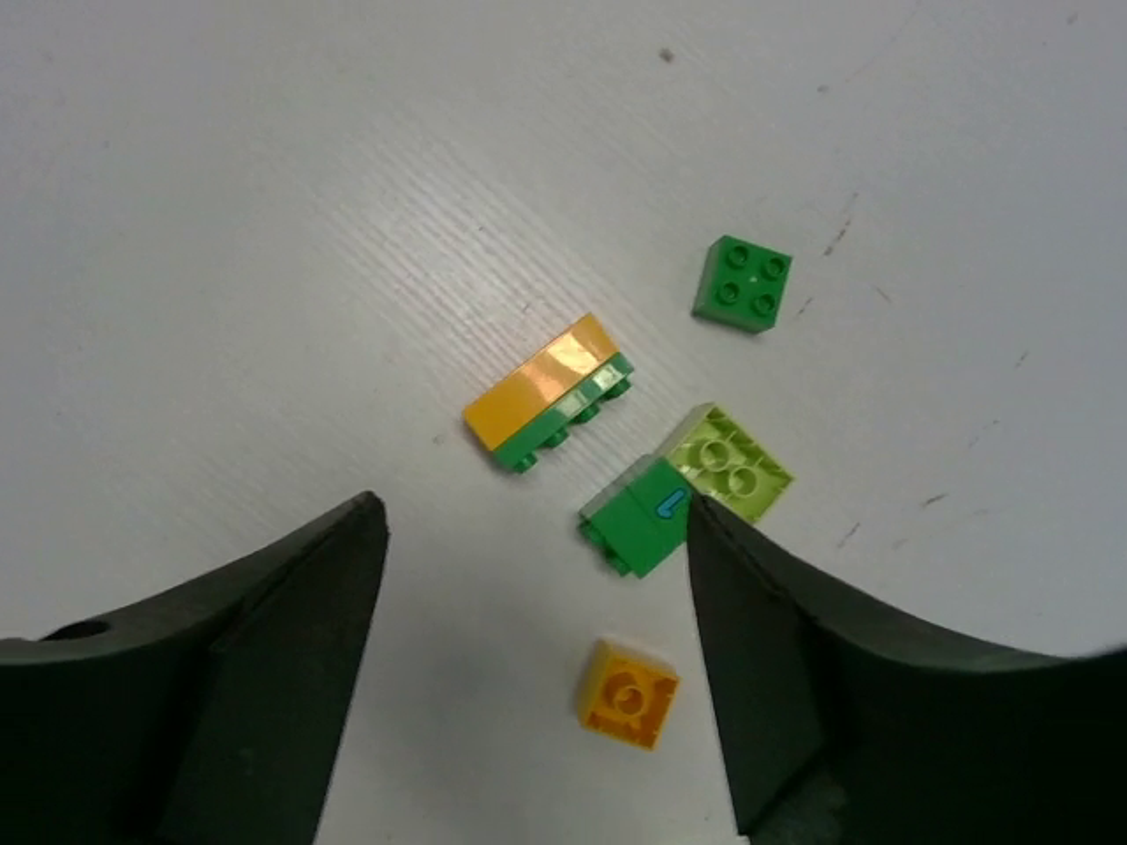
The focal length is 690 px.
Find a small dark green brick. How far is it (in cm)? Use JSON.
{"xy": [740, 284], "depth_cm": 28.7}
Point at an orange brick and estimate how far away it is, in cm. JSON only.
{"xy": [629, 692], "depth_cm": 28.0}
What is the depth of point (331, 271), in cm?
28.8
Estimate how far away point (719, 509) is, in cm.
13.2
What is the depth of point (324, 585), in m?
0.11
